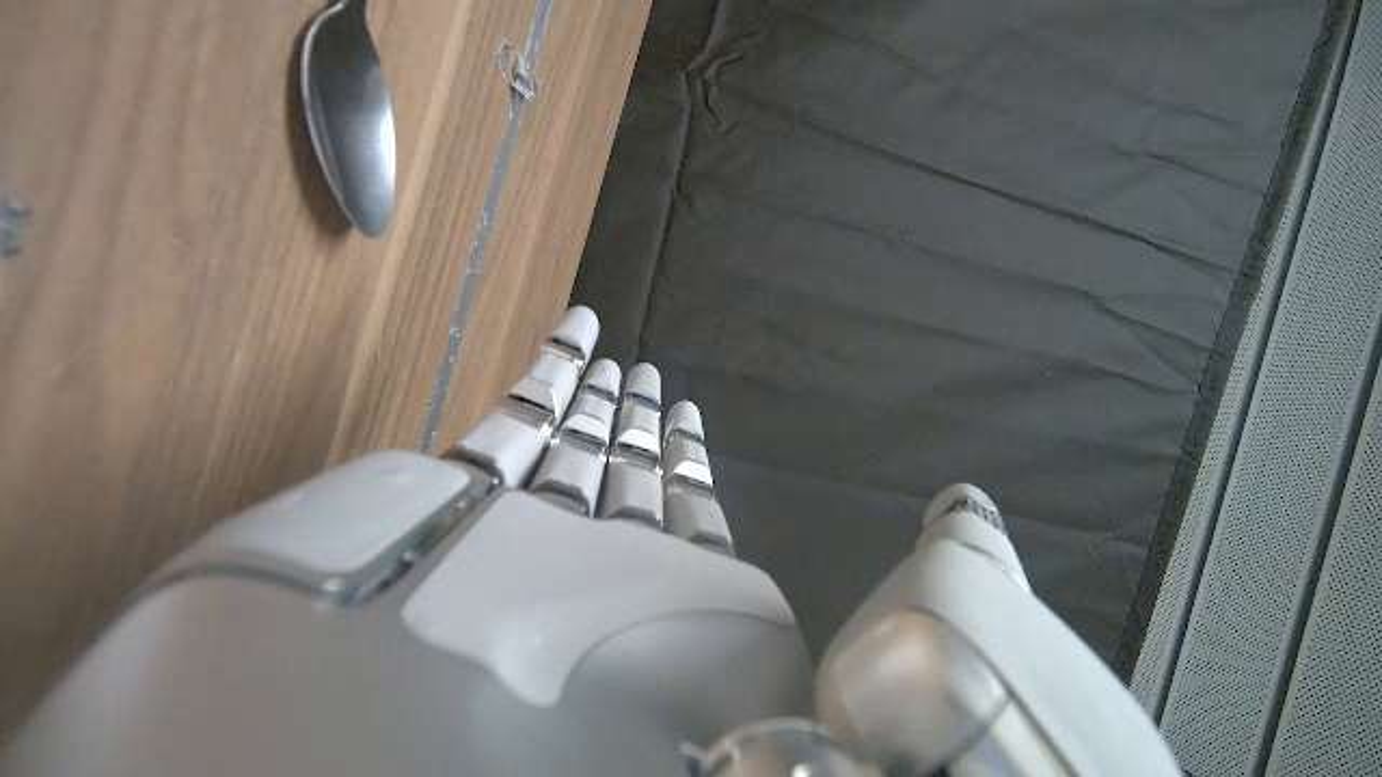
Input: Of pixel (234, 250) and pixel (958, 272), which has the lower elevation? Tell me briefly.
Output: It's pixel (234, 250).
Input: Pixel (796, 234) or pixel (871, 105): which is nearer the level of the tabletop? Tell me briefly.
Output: It's pixel (796, 234).
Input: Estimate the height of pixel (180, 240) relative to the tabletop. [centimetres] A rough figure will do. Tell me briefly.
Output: It's 0 cm up.
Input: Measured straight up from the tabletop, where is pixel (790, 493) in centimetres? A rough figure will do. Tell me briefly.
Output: It's 31 cm up.
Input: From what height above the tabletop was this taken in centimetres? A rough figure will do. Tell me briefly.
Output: The camera is at 13 cm.
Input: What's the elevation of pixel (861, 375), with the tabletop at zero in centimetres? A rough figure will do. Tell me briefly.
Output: Its height is 36 cm.
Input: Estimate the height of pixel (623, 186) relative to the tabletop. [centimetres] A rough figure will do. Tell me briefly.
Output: It's 2 cm up.
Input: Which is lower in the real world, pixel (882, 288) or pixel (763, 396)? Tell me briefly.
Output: It's pixel (763, 396).
